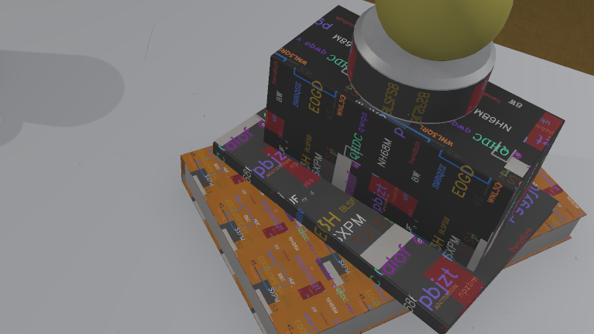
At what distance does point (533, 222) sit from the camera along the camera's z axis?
470 mm

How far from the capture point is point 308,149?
0.469 metres

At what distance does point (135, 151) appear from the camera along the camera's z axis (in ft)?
1.754

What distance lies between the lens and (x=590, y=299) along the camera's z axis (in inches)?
19.01

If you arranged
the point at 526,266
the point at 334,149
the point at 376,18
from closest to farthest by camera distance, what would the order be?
the point at 376,18
the point at 334,149
the point at 526,266

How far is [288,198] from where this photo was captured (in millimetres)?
464

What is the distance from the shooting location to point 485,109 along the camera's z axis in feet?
1.383

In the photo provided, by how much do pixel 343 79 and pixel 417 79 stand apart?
60mm

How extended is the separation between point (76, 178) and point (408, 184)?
246 millimetres

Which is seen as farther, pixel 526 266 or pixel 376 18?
pixel 526 266

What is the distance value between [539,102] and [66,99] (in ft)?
1.337

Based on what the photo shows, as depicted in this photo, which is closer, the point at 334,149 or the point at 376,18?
the point at 376,18

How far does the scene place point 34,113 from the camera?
55.1 cm

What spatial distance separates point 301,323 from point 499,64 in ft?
1.159

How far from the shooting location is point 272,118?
474mm

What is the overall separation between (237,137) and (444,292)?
0.180 metres

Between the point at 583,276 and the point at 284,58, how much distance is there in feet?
0.867

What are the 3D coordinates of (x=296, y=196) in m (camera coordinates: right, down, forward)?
(-0.001, 0.020, 0.466)

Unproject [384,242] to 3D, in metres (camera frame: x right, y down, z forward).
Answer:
(0.056, 0.048, 0.447)

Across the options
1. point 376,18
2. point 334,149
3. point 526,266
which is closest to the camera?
point 376,18

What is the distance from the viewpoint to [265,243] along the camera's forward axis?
453mm

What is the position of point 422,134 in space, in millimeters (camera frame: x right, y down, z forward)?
(73, -19, 402)
